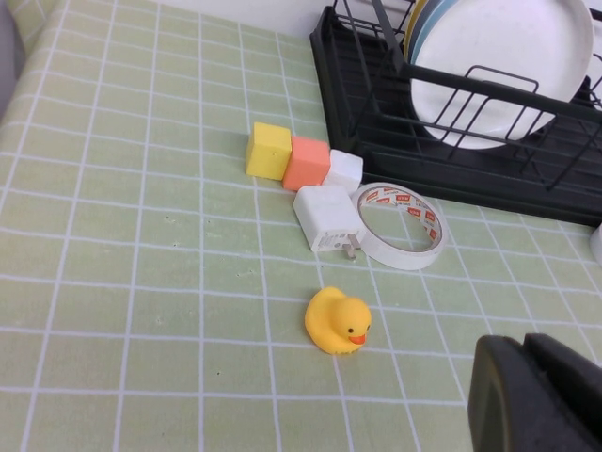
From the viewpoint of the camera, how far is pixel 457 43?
0.600m

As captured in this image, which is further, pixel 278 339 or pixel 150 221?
pixel 150 221

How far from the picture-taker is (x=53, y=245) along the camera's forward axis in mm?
403

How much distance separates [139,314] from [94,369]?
4.9cm

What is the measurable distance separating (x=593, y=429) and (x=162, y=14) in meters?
0.682

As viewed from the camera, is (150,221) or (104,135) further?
(104,135)

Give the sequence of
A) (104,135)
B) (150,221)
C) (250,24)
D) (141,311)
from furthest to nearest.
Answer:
(250,24)
(104,135)
(150,221)
(141,311)

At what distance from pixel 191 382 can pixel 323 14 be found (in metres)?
0.523

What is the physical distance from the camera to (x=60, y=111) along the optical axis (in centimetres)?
50.2

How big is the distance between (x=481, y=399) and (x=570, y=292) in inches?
19.23

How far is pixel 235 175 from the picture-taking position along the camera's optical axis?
512 mm

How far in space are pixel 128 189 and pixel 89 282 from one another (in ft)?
0.326

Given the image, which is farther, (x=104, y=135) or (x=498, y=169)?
(x=498, y=169)

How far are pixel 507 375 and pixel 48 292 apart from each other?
0.347 metres

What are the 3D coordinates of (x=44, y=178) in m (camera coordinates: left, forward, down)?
(0.196, 0.444, -0.043)

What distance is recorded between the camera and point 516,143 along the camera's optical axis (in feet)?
2.026

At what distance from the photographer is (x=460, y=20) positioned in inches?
23.13

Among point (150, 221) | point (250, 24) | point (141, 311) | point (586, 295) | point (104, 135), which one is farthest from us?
point (250, 24)

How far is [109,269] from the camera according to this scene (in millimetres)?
403

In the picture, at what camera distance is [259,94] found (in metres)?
0.615

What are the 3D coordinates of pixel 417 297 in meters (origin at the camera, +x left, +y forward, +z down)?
(-0.100, 0.475, 0.053)

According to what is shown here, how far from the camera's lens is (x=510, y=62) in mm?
618

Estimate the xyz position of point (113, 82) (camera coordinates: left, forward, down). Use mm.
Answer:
(178, 554, -147)
